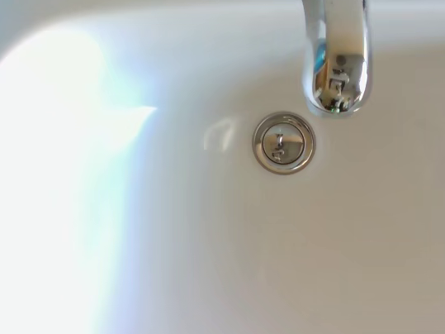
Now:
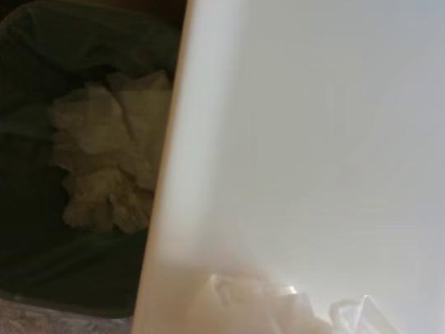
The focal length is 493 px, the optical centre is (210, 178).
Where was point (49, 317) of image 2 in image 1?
out of view
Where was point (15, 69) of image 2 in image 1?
out of view
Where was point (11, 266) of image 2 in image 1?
out of view
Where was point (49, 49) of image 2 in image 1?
out of view
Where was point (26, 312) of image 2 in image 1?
out of view
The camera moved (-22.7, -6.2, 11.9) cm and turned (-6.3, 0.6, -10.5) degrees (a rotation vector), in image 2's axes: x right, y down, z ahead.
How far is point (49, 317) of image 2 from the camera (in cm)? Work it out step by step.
Match in image 1: out of view, so can't triangulate
Depth by eye: about 102.6 cm
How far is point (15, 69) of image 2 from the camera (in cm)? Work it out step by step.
Match in image 1: out of view, so can't triangulate
Depth by eye: about 66.3 cm
